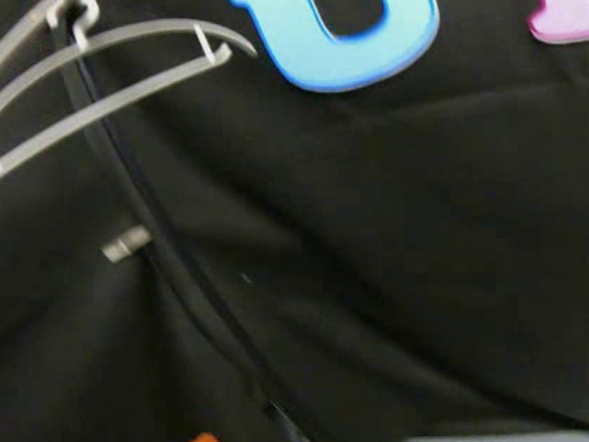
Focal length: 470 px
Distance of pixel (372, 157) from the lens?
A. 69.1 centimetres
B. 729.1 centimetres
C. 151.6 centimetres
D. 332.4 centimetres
A
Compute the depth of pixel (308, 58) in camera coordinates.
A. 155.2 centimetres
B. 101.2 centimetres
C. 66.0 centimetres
C
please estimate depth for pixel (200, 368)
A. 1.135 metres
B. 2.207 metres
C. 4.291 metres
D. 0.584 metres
A
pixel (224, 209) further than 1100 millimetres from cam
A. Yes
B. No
B
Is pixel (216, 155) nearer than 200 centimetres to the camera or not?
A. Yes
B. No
A
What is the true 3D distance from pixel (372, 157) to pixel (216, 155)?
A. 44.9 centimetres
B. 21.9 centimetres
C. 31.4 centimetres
C
